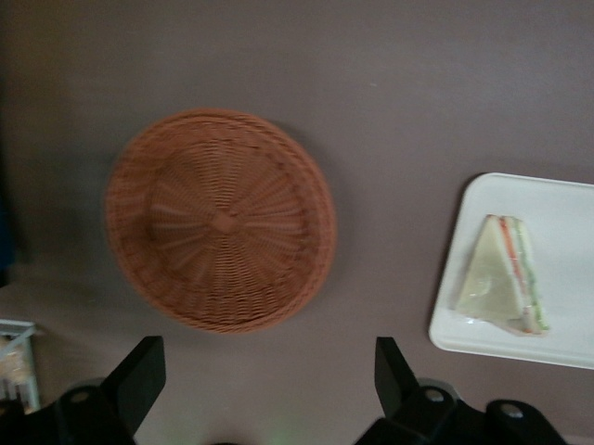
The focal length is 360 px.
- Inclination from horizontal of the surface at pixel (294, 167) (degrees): 57°
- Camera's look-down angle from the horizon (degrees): 73°
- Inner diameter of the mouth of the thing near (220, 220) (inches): 11 inches
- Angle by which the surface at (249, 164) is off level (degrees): 1°
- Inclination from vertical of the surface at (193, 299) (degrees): 45°
